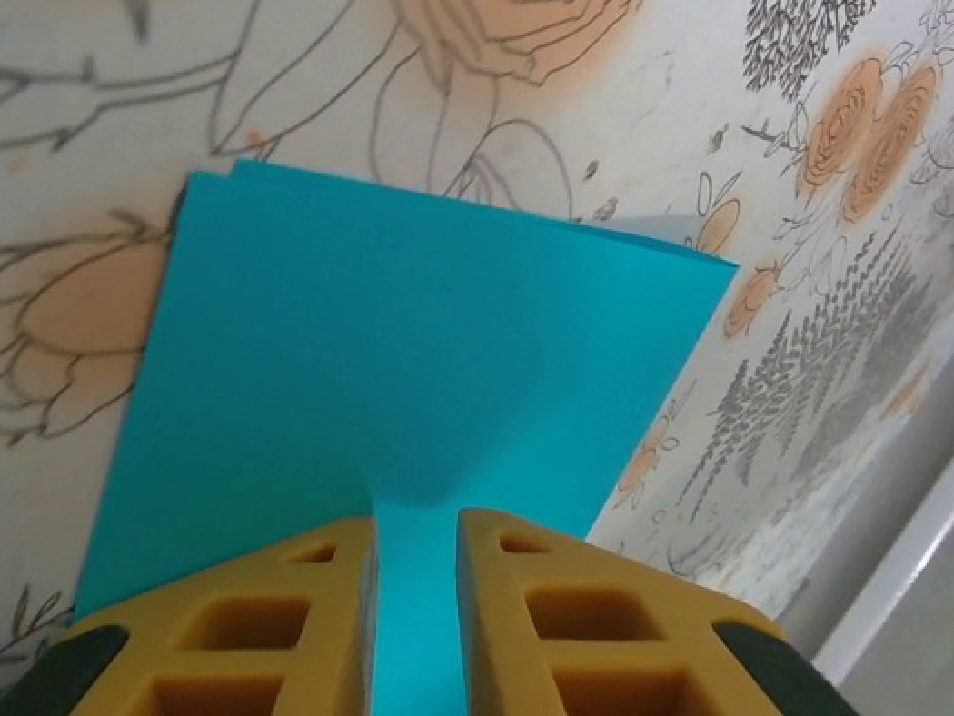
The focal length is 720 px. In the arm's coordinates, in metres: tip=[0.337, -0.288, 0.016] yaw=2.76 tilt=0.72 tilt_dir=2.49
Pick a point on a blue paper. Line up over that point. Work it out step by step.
Blue paper: at (400, 357)
Spot straight below the gripper: (409, 538)
Offset right in the image ≈ 0.000 m
Offset up in the image ≈ 0.031 m
Image right, in the arm's axes = (cos(yaw), sin(yaw)) = (cos(2.76), sin(2.76)) = (-0.928, 0.372)
Image up, in the arm's axes = (-sin(yaw), cos(yaw)) = (-0.372, -0.928)
Move = offset right * image right + offset up * image up = 0.000 * (-0.928, 0.372) + 0.031 * (-0.372, -0.928) = (-0.012, -0.029) m
Goal = tip + move = (0.337, -0.288) + (-0.012, -0.029) = (0.325, -0.317) m
Distance to move = sqrt((-0.012)^2 + (-0.029)^2) = 0.031 m
Already lined up (within 0.02 m)? 0.031 >= 0.02, so no
